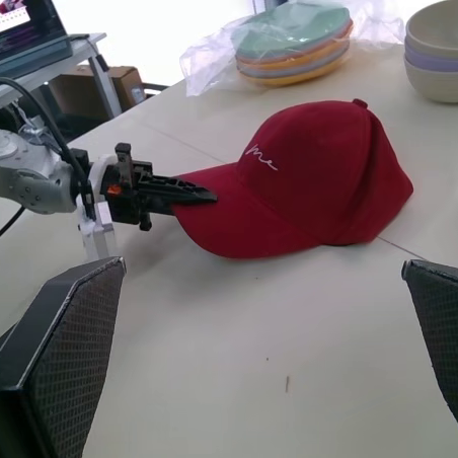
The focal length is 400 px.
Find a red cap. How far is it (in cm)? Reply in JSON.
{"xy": [316, 179], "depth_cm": 37.1}
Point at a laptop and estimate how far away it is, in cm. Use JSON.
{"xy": [16, 37], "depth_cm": 139.1}
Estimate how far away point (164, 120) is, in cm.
68.4
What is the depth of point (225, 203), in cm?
39.8
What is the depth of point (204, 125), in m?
0.625
